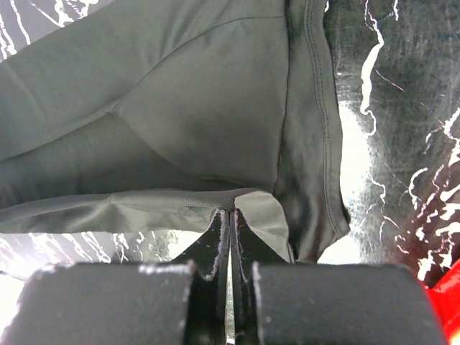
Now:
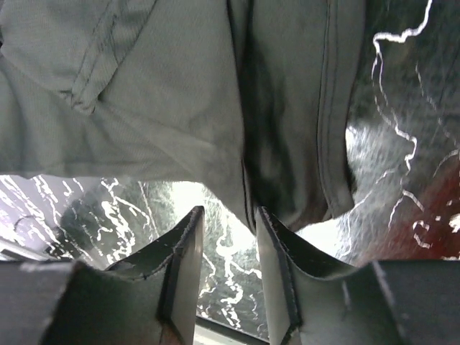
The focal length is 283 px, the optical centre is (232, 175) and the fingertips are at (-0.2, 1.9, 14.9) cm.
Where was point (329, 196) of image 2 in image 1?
[335, 226]
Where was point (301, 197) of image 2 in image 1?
[316, 226]
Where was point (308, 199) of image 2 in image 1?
[320, 227]
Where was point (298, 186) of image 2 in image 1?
[314, 220]
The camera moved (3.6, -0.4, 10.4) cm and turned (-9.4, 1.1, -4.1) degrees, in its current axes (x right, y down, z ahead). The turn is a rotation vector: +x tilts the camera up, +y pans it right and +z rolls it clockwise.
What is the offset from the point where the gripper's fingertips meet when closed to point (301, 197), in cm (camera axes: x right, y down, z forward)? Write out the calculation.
In image 1: (316, 226)
Lens distortion: small
Corrected for the turn = (316, 226) rotated by (9.4, -1.1, 4.1) degrees = (307, 184)
Disparity in y = 184 - 197 = -13 px
Pixels from centre = 184 - 175 = 9 px
Depth = (focal length × move down - pixels from centre × move ahead) / disparity = (283 × (-0.4) - 9 × 10.4) / (-13) = (-113.2 - 93.6) / (-13) = -206.8 / (-13) = 15.9 cm
Right of the camera = (x - centre x) × depth / focal length = (301 - 232) × 15.9 / 283 = 3.9 cm
Down from the camera = (y - centre y) × depth / focal length = (197 - 175) × 15.9 / 283 = 1.2 cm
From the fingertips = (right, down, depth) - fingertips = (3.9, 1.2, 15.9) - (-0.2, 1.9, 14.9) = (4.1, -0.7, 1.0) cm
If I closed now, would that point be between the fingertips? maybe
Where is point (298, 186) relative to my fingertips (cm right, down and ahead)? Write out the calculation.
In image 1: (314, 220)
Lens distortion: small
Corrected for the turn = (314, 220) rotated by (9.4, -1.1, 4.1) degrees = (305, 179)
Disparity in x = 305 - 298 = 7 px, too small to triangulate
Estimated depth ≈ 16.2 cm
Right of the camera = (x - centre x) × depth / focal length = (298 - 232) × 16.2 / 283 = 3.8 cm
Down from the camera = (y - centre y) × depth / focal length = (186 - 175) × 16.2 / 283 = 0.6 cm
From the fingertips = (right, down, depth) - fingertips = (3.8, 0.6, 16.2) - (-0.2, 1.9, 14.9) = (4.0, -1.3, 1.3) cm
If I closed now, would that point be between the fingertips? no
